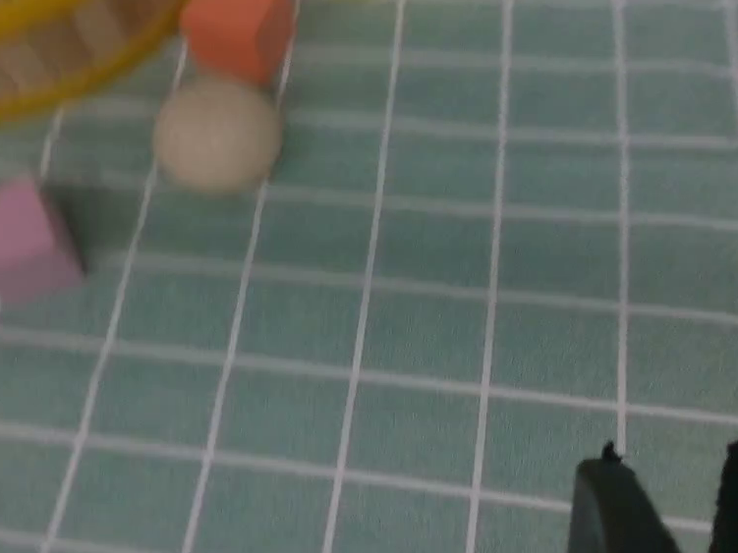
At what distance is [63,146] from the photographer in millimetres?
406

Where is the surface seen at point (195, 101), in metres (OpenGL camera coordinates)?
(-0.071, 0.072, -0.365)

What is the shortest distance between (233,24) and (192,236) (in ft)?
0.303

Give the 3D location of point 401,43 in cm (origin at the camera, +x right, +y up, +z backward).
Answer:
(1.5, 10.7, -41.8)

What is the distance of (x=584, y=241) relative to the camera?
0.353 meters

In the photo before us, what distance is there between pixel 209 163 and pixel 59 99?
0.318 feet

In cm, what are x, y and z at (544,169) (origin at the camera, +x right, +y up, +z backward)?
(7.2, 4.4, -37.1)

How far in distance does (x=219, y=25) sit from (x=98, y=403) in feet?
0.550

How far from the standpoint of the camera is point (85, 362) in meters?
0.355

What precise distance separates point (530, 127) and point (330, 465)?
0.166 meters

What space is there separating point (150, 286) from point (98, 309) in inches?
0.93

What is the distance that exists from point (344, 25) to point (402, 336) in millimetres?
166

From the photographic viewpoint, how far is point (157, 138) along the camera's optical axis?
371mm

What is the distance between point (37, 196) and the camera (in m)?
0.349

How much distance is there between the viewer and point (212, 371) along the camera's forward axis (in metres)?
0.348

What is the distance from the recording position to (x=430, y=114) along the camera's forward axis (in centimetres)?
39.6

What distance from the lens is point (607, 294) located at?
34.1 cm

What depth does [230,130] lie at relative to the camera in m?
0.362
